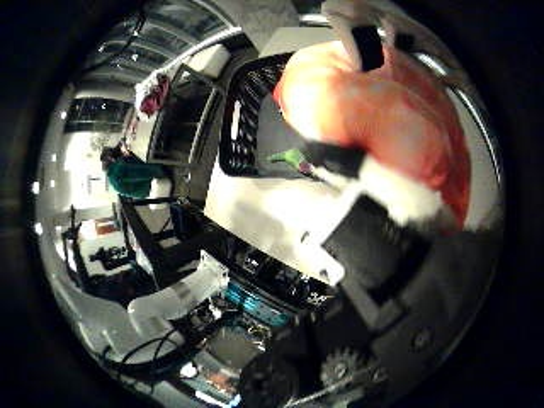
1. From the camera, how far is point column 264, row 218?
Measured from the camera, point column 264, row 218 is 380 mm away.
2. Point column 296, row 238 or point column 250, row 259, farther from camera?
When point column 296, row 238 and point column 250, row 259 are compared by camera distance, the farther is point column 250, row 259.
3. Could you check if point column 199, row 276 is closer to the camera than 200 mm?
No.
